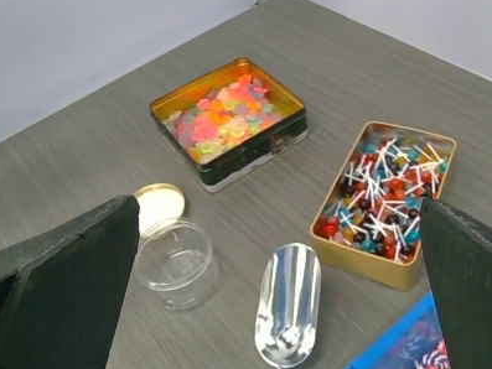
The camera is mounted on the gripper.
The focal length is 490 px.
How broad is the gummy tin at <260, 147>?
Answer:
187 mm
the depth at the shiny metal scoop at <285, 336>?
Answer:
455 mm
